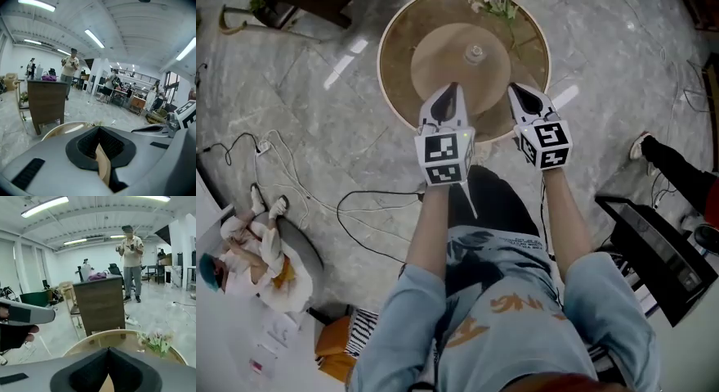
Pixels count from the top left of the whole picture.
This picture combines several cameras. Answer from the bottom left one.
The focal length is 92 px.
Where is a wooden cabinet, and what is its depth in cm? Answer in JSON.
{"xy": [98, 306], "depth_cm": 92.2}
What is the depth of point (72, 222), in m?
2.69
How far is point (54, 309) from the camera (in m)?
2.50
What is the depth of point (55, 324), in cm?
171.1
